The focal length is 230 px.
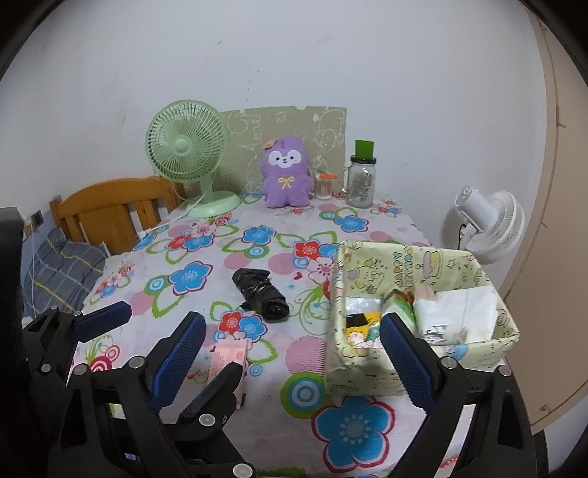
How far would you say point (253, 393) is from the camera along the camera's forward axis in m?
0.207

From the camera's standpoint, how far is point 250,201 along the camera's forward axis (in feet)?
2.188

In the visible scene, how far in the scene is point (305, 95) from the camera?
0.562 m

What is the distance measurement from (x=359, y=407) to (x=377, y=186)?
0.681 metres

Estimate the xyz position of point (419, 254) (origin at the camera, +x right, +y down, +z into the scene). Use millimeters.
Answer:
(161, 3, 254)

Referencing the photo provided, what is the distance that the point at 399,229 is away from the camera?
0.500 metres

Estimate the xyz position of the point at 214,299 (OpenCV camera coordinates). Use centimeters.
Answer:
(-12.0, 7.3, 32.9)

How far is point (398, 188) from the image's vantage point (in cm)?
70.4

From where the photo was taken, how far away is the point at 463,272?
247mm

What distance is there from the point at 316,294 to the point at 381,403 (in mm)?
187

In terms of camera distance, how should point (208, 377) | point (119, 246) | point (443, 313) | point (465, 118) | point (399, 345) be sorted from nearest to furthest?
point (399, 345), point (443, 313), point (208, 377), point (465, 118), point (119, 246)

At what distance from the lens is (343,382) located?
6.55 inches

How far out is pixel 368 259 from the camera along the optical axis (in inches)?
10.61

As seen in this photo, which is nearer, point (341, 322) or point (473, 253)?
point (341, 322)

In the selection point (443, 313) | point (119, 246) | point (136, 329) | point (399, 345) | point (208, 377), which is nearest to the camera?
point (399, 345)

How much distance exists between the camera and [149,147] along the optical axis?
1.444 ft

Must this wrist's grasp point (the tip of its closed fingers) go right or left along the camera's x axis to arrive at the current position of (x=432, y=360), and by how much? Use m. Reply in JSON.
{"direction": "right", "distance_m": 0.053}

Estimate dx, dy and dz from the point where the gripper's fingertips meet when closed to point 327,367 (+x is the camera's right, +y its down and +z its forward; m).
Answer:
(0.031, 0.069, 0.056)

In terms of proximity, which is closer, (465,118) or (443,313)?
(443,313)

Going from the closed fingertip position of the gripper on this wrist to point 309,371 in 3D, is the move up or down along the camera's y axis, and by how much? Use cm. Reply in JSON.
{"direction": "down", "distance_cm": 9.8}

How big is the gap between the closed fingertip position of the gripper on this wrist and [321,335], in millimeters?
163

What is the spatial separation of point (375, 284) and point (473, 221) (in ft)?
1.965

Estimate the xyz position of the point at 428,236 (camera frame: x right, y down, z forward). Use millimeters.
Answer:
(553, -63, 798)

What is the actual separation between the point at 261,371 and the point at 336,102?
0.698 meters

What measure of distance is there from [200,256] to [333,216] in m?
0.332

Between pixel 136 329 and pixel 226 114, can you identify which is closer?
pixel 136 329

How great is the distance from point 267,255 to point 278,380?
0.247 m
